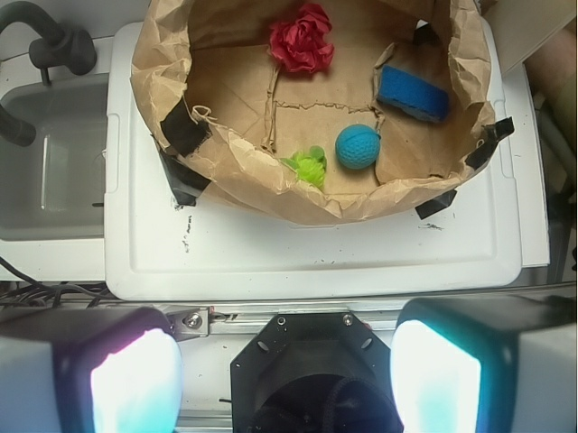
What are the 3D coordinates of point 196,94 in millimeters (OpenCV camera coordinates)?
(-81, -130, 303)

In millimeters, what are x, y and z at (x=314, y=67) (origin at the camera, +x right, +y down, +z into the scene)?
(40, -153, 291)

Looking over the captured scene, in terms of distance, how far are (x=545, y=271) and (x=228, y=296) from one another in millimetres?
327

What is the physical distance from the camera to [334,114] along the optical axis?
30.0 cm

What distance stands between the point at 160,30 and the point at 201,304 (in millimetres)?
232

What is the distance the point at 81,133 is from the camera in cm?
32.2

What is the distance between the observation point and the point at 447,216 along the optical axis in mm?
287

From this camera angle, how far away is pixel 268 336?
25.5 centimetres

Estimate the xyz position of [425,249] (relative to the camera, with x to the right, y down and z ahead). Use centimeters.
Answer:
(14.6, 2.8, 28.5)

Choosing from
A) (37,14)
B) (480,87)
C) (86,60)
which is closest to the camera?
(480,87)

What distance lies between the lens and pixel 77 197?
316 millimetres

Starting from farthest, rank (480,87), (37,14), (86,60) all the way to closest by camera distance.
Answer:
(86,60) → (37,14) → (480,87)

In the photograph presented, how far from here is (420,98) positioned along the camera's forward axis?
10.60 inches

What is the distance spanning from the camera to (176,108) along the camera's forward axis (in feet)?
0.569

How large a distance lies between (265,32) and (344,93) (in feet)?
0.335

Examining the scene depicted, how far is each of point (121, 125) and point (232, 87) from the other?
12.3 cm

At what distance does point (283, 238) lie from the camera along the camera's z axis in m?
0.290

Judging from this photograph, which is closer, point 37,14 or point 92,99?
point 37,14

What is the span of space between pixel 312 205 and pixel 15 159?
0.363 m

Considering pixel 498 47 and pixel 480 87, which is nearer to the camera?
pixel 480 87

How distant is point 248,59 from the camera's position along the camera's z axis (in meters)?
0.303

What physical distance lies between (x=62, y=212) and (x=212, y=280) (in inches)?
7.35
